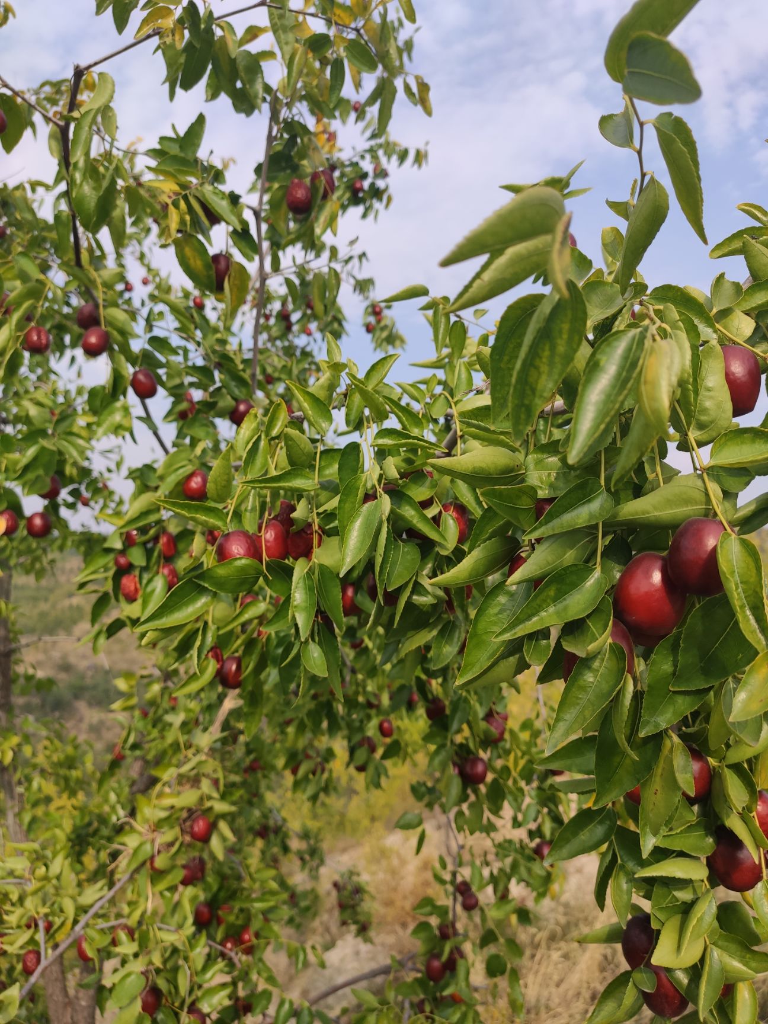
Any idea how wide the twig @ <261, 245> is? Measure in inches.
0.2 in
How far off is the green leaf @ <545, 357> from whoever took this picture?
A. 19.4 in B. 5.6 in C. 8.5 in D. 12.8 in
C
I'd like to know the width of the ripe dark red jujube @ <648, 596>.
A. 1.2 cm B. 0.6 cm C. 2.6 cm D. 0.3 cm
C
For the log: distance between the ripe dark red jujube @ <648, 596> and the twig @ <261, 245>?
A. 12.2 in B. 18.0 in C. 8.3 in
B
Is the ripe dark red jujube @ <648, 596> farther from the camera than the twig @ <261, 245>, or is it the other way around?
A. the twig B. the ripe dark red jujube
A
